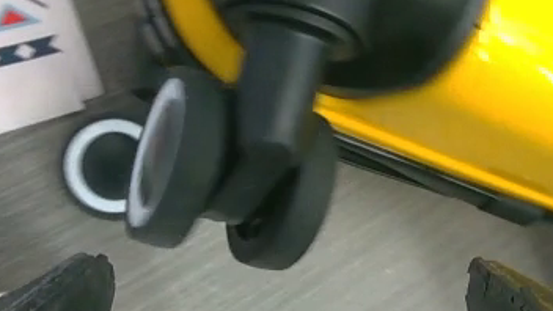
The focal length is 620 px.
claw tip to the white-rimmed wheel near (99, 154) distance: 22.1 centimetres
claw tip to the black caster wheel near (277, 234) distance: 3.4 centimetres
